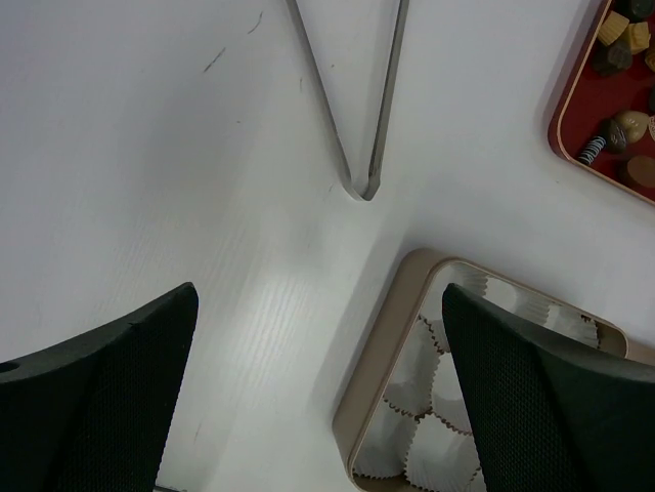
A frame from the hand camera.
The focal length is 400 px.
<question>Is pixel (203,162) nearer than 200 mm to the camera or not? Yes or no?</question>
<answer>No</answer>
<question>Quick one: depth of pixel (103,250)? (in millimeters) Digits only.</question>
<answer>294</answer>
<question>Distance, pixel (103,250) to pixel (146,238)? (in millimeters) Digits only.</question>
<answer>32</answer>
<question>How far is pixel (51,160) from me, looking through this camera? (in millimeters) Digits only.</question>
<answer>282</answer>
